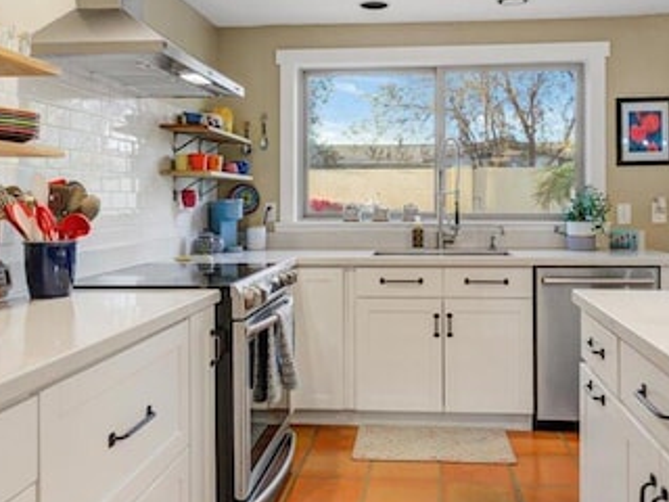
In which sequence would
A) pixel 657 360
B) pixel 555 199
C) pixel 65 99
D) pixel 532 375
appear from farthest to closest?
pixel 555 199 > pixel 532 375 > pixel 65 99 > pixel 657 360

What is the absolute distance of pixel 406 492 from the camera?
2.79 meters

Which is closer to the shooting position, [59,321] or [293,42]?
[59,321]

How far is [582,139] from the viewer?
13.1 feet

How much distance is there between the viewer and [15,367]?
4.05 feet

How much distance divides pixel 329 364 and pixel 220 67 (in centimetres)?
205

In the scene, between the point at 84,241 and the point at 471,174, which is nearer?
the point at 84,241

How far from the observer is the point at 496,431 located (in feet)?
11.3

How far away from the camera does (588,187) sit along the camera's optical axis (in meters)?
3.85

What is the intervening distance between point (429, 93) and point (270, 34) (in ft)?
3.66

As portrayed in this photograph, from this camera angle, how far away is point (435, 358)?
3476mm

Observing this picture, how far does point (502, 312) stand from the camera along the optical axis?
3402 millimetres

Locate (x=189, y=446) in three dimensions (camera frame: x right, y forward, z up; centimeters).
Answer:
(-45, 208, -60)

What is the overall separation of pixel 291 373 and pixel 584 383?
1.18 m

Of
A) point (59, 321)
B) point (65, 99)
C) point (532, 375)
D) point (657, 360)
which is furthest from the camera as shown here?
point (532, 375)

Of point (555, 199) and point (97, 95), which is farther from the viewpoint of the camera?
point (555, 199)

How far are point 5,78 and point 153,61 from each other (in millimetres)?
485

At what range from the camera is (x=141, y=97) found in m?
3.03

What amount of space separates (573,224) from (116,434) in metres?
3.03

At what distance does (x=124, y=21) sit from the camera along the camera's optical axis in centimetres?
232

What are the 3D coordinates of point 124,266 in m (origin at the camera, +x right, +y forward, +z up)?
(-0.93, 2.91, -0.06)

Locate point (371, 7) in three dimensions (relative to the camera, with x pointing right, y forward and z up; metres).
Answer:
(0.22, 3.66, 1.45)

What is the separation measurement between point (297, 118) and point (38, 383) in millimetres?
3181
